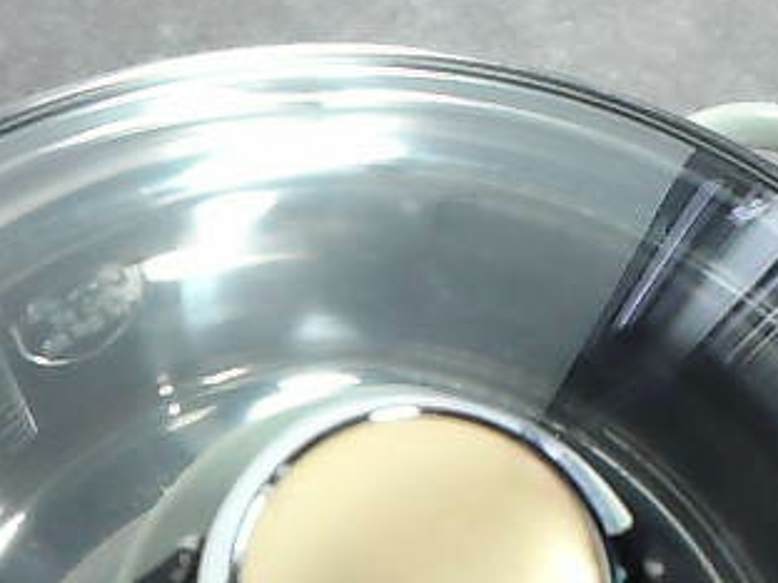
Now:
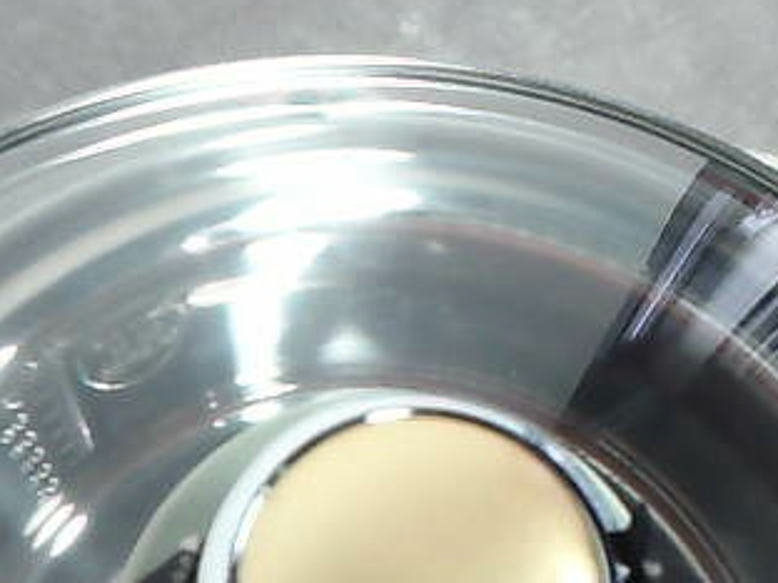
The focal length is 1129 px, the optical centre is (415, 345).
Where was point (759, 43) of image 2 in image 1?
[768, 7]
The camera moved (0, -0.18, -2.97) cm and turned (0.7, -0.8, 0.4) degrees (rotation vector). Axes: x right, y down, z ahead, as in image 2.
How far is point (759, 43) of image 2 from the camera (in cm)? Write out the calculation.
Same point in image 1: (768, 7)
Lens distortion: small
Without the rotation = (768, 7) rotated by (-0.7, 0.8, -0.4) degrees = (782, 18)
Disparity in y = 18 − 43 = -25 px
Pixels from centre = 18 − 345 = -327 px
Depth = (focal length × move down − pixels from centre × move ahead) / disparity = (1129 × (-0.18) − (-327) × (-2.97)) / (-25) = (-203.22 − 971.19) / (-25) = -1174.41 / (-25) = 47.0 cm
